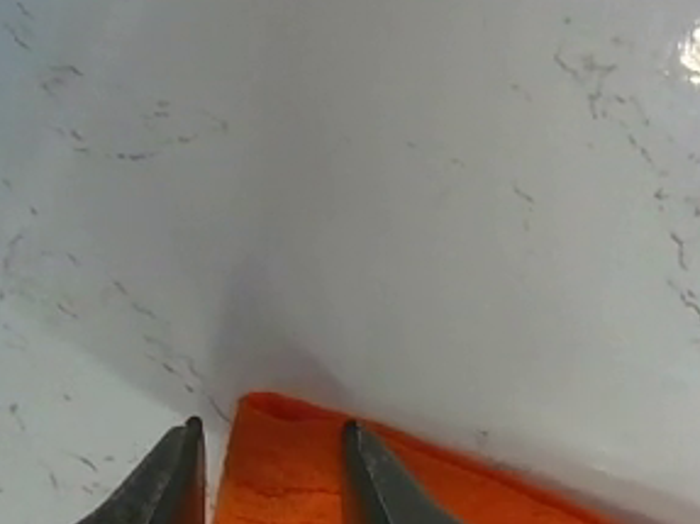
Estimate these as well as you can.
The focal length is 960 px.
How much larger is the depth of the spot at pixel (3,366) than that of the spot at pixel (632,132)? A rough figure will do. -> 3 centimetres
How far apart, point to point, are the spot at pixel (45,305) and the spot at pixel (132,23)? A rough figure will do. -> 5 centimetres
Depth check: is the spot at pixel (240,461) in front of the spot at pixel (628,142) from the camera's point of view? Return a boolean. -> false
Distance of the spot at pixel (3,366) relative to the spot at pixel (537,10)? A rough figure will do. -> 10 centimetres
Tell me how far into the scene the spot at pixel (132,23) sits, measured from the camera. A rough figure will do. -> 14 centimetres
